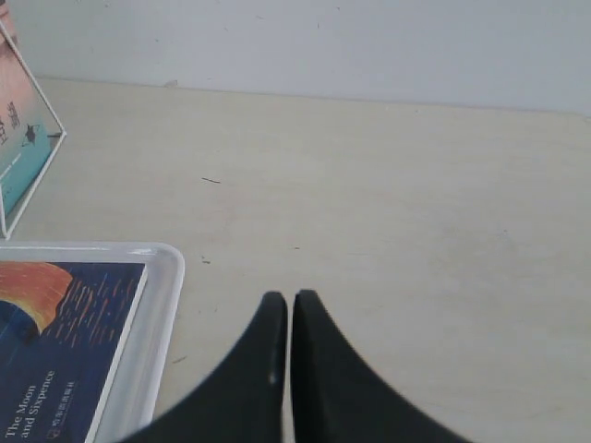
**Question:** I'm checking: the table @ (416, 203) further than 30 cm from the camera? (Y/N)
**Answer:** Y

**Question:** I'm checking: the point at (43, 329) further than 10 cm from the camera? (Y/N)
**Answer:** Y

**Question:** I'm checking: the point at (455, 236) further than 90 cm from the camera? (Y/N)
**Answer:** N

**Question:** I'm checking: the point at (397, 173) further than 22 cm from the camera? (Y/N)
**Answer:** Y

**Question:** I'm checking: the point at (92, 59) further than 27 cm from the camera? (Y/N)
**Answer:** Y

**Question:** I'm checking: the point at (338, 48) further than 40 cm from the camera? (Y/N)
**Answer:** Y

